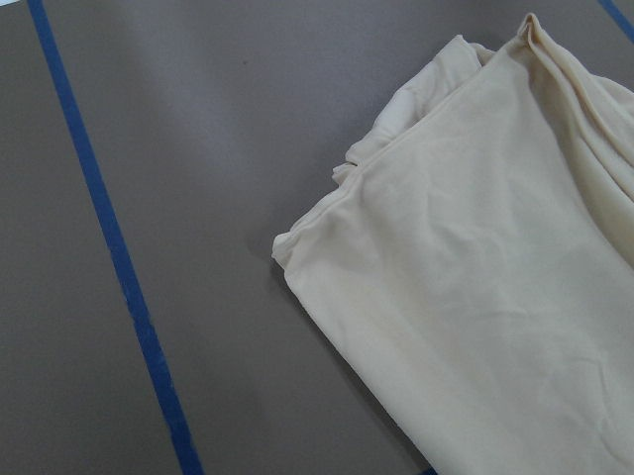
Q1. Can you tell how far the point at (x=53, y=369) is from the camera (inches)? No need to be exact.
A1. 10 in or so.

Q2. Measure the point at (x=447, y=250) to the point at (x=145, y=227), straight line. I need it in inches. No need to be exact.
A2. approx 7 in

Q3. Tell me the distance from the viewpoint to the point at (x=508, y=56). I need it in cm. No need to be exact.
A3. It's roughly 33 cm from the lens.

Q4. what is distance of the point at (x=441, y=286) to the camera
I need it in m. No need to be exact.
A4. 0.27 m from the camera.

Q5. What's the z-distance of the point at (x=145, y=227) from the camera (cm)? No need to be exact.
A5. About 28 cm.

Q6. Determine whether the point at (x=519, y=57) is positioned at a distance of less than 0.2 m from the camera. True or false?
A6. False

